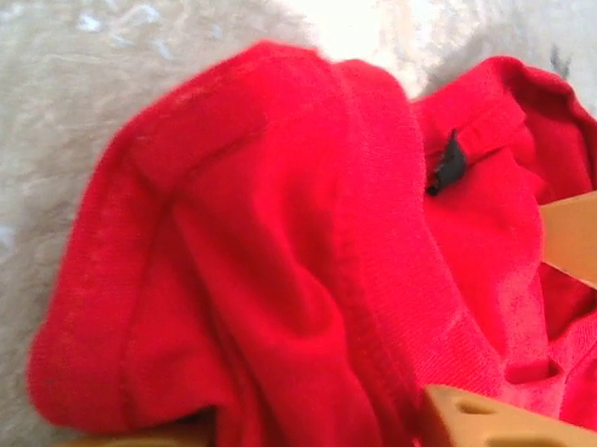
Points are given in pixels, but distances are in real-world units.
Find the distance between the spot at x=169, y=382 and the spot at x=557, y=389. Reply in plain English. approx 13.7cm
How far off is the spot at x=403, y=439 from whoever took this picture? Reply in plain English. 8.1cm, roughly.
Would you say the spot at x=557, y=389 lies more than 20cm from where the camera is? no
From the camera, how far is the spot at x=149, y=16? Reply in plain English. 8.7cm from the camera.
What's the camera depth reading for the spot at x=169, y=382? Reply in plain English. About 7.3cm.
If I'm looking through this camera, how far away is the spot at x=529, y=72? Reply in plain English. I'd say 16.2cm.
